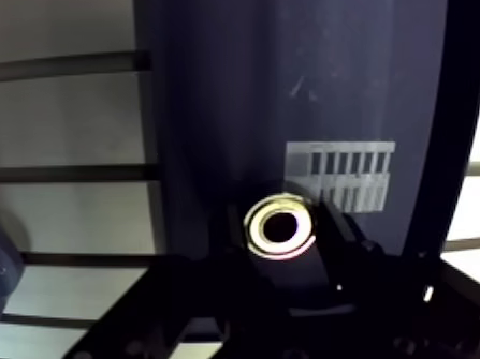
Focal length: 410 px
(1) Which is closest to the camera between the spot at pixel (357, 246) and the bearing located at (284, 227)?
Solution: the spot at pixel (357, 246)
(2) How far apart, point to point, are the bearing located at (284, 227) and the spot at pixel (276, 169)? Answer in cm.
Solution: approx. 2.7 cm
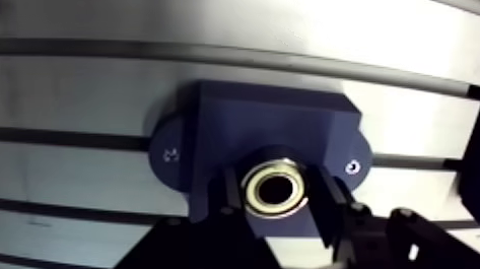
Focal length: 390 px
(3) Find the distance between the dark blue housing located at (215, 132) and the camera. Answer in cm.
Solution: approx. 17.1 cm
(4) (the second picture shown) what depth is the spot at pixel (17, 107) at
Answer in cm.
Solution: approx. 17.9 cm
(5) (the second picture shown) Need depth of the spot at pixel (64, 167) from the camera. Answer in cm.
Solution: approx. 19.9 cm
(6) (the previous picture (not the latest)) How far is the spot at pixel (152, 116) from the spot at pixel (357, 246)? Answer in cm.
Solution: approx. 9.5 cm
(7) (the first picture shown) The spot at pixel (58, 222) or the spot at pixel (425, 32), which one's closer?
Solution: the spot at pixel (425, 32)
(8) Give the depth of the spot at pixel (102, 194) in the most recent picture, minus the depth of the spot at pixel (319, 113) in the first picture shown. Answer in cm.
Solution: 4.4 cm
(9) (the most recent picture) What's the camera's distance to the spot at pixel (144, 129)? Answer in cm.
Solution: approx. 19.4 cm
